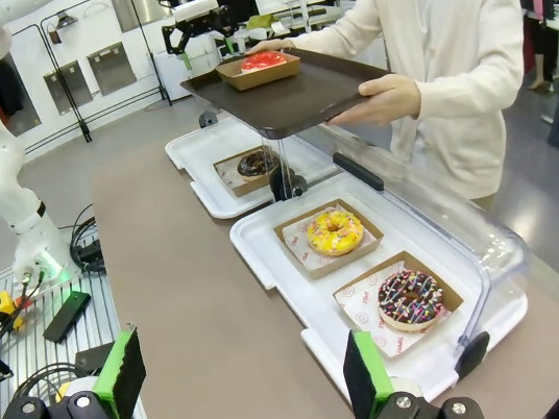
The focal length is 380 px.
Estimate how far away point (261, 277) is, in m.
0.585
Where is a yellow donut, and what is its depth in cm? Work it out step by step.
Location: (335, 233)
Edge pixels: (307, 233), (363, 233)
Apparent span = 363 - 307 = 56 px
True span: about 9.5 cm
Depth = focal length * true span / apparent span = 380 * 9.5 / 56 = 64.5 cm
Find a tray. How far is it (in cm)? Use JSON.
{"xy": [428, 364], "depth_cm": 41.0}
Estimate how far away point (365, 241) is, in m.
0.595
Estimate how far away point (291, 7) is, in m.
2.919
